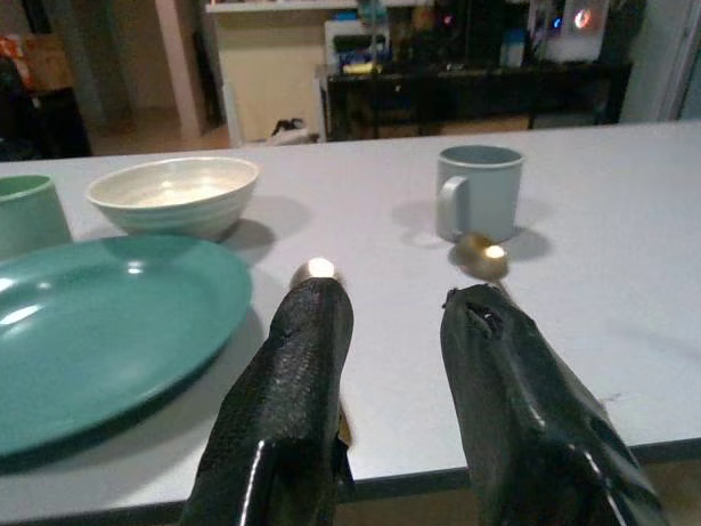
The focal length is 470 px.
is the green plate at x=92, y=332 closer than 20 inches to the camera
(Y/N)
Y
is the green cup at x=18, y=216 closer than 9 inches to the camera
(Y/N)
N
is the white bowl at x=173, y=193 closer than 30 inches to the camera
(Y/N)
Y
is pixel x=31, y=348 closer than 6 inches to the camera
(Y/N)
N
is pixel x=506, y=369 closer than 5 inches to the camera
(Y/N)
Y
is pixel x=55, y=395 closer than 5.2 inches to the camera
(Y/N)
N
